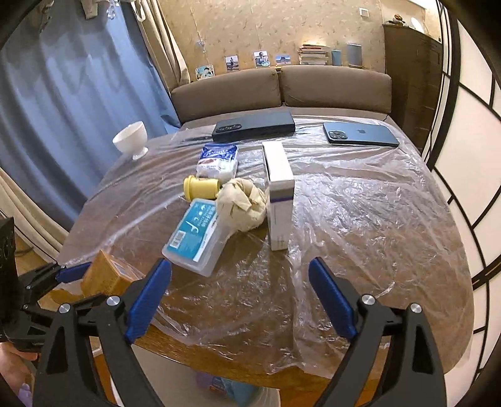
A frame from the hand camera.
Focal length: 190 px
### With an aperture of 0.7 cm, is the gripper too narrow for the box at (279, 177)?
yep

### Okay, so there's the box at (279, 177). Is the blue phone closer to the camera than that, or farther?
farther

